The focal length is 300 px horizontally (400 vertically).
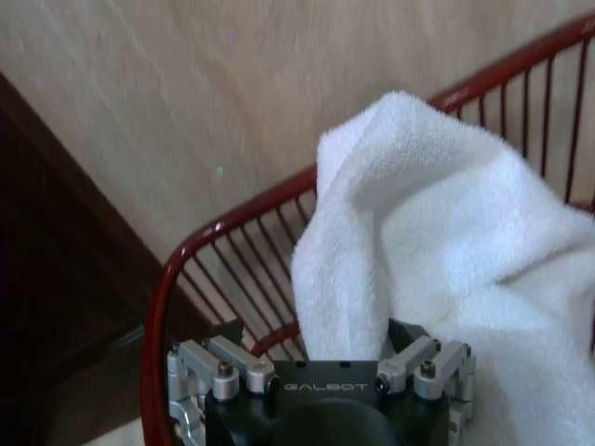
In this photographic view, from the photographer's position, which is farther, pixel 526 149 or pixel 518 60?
pixel 526 149

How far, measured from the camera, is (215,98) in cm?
25.7

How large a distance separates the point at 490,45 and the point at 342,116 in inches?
4.97

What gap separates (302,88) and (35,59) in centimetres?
21.5

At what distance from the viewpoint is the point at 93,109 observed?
0.841 feet

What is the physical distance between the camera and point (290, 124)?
27.0 cm

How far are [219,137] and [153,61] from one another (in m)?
0.068

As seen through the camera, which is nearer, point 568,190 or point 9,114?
point 9,114

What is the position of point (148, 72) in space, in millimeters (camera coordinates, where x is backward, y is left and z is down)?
(-245, 127, -97)

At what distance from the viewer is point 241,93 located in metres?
0.256

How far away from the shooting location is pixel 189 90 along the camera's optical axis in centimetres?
25.3

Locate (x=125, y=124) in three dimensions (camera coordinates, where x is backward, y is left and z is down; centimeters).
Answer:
(-26.4, 15.8, -7.0)

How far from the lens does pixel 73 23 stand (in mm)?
225

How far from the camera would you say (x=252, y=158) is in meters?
0.284

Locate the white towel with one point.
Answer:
(446, 252)

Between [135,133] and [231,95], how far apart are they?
93 mm

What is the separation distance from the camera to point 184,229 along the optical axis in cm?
31.9
